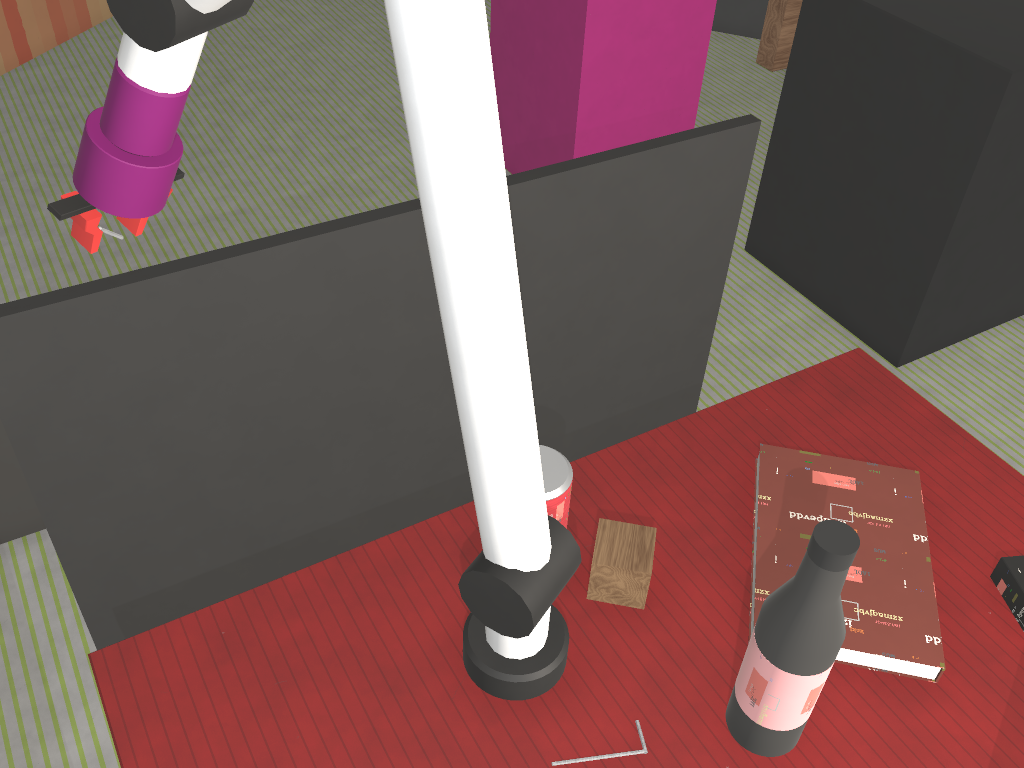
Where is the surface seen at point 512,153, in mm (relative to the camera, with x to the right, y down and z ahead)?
(2, -702, 3001)

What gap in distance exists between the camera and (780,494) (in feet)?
3.131

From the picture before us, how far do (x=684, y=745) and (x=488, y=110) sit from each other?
1.709 feet

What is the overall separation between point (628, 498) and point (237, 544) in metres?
0.504

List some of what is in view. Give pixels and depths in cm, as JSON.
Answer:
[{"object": "book", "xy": [880, 566], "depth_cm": 89.3}, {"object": "block", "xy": [622, 563], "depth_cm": 84.7}]

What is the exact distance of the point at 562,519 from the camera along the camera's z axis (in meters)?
0.842

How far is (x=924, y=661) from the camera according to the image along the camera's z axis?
819 millimetres

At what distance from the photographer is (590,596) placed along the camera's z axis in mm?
877

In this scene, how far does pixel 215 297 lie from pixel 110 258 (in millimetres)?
1858

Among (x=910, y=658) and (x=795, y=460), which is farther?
(x=795, y=460)

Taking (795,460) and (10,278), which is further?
(10,278)

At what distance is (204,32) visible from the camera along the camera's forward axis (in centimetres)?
66.8

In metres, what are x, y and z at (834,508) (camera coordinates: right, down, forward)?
(0.309, 0.119, 0.943)

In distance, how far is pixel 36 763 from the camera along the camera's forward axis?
1.582m

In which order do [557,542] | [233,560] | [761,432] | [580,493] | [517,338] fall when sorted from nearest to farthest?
1. [517,338]
2. [557,542]
3. [580,493]
4. [761,432]
5. [233,560]

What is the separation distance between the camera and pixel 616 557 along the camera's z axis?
0.851 meters

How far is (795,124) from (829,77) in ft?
0.539

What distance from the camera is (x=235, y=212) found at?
282.6 cm
